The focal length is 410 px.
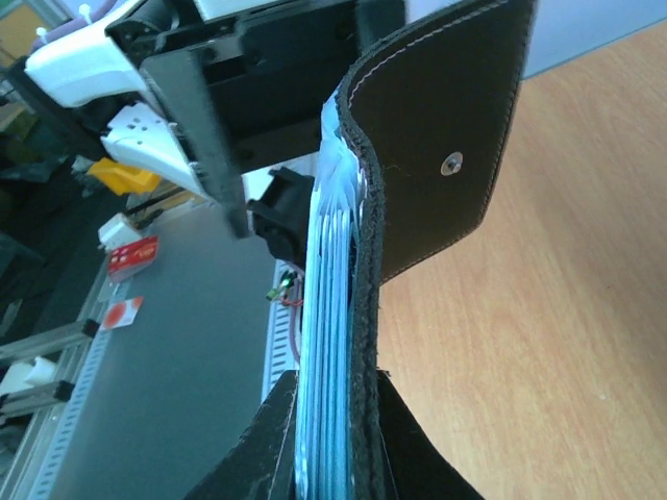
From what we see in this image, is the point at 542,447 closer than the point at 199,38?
No

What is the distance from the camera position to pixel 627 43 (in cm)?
54.4

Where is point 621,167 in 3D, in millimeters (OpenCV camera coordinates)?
(315, -87, 439)

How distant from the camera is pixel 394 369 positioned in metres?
0.425

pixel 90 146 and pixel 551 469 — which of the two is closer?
pixel 551 469

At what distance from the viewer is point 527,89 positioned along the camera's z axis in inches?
22.95

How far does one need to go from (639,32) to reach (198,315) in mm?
733

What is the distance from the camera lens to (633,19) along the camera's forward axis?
0.606 m

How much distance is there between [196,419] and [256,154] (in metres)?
0.412

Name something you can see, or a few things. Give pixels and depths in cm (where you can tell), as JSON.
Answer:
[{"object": "black cover", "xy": [437, 156]}, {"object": "stacked pale blue pockets", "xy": [332, 344], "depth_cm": 5.9}]

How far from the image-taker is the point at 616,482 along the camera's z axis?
0.292 m

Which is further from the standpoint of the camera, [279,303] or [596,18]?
[596,18]

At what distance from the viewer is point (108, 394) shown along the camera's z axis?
1.993 ft

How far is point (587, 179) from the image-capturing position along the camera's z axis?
45.0 centimetres

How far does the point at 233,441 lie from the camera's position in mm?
459

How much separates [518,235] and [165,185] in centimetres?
78.7

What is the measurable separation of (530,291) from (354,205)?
0.393 m

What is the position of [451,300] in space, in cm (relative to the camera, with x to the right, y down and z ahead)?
(13.0, 5.7, 44.0)
